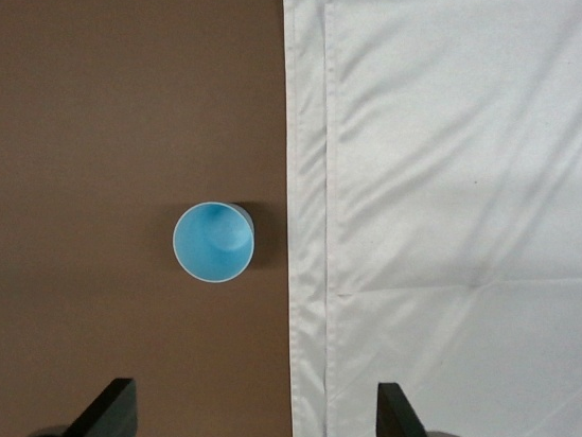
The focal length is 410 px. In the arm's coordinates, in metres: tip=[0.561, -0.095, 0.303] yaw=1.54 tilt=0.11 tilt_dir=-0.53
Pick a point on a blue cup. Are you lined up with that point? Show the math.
Blue cup: pixel (214, 230)
Going straight down, the gripper lands at: (287, 251)
Gap right in the image ~ -0.081 m
Gap up in the image ~ 0.026 m
Image right, in the arm's axes = (cos(yaw), sin(yaw)) = (cos(1.54), sin(1.54)) = (0.031, 1.000)
Image up, in the arm's axes = (-sin(yaw), cos(yaw)) = (-1.000, 0.031)
Move = gap right * image right + gap up * image up = -0.081 * (0.031, 1.000) + 0.026 * (-1.000, 0.031) = (-0.029, -0.080) m
Goal = tip + move = (0.561, -0.095) + (-0.029, -0.080) = (0.532, -0.175) m
Length of the move = sqrt((-0.029)**2 + (-0.080)**2) = 0.085 m
Lined up (within 0.02 m)? 0.085 >= 0.02, so no
